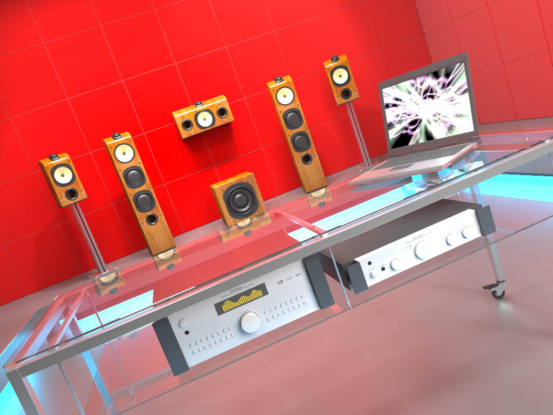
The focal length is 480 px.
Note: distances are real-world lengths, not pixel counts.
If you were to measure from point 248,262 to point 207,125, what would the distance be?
3.32 meters

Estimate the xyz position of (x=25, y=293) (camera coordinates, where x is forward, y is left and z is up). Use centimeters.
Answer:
(430, 225, -77)

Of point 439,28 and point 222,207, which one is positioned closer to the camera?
point 222,207

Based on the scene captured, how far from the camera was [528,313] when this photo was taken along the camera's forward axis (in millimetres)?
1773

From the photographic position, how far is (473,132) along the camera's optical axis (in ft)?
4.90

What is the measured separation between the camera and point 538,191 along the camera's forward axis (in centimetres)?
300

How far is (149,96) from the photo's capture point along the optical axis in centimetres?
438

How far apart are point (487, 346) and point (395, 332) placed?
1.29 feet

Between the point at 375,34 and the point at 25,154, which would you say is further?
the point at 375,34

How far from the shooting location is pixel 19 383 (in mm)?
1034

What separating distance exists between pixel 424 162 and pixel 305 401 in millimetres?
948

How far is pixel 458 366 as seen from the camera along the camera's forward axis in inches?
63.7

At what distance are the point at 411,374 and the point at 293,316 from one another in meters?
0.70

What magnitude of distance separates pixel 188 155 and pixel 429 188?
354 centimetres

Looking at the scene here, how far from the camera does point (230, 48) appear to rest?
4.50 metres

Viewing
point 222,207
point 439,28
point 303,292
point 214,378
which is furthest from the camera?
point 439,28

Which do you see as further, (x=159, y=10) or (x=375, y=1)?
(x=375, y=1)

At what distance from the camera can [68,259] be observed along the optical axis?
4.36 meters

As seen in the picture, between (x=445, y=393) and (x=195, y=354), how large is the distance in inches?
33.1

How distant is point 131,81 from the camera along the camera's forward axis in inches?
170

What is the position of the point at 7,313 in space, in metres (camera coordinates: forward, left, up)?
(3.83, 2.15, -0.85)

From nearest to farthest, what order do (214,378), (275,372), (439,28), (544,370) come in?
1. (544,370)
2. (275,372)
3. (214,378)
4. (439,28)

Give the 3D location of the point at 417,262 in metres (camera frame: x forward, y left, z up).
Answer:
(1.28, -0.38, -0.15)
